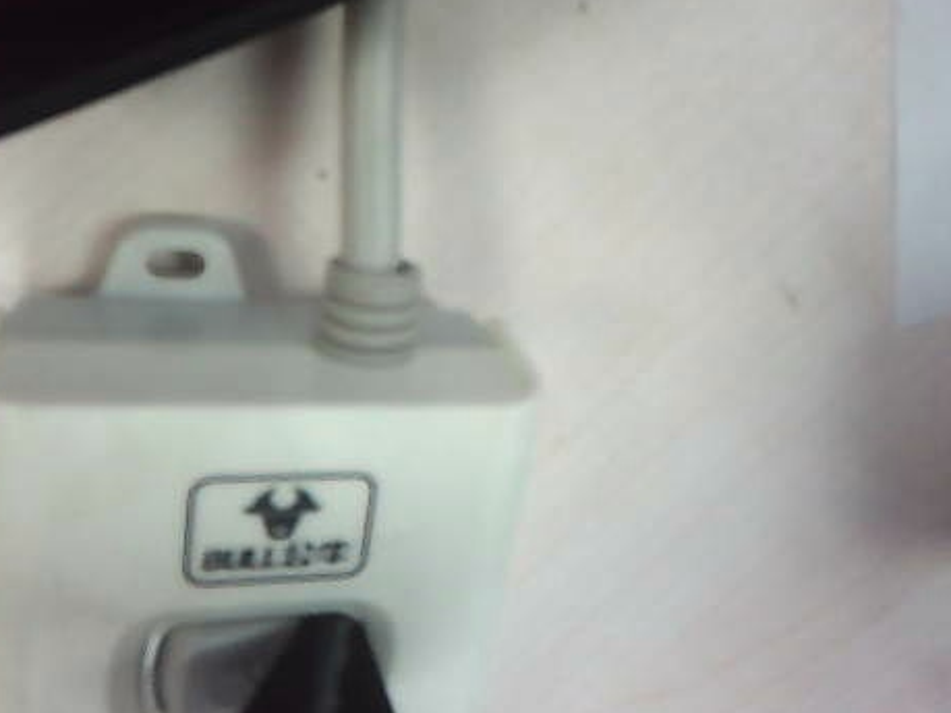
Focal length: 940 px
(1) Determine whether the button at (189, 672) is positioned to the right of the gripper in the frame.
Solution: No.
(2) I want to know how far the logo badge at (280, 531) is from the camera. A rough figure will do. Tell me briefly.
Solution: The distance from the camera to the logo badge at (280, 531) is 4 inches.
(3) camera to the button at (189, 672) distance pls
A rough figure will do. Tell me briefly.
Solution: The estimated depth of the button at (189, 672) from the camera is 4 inches.
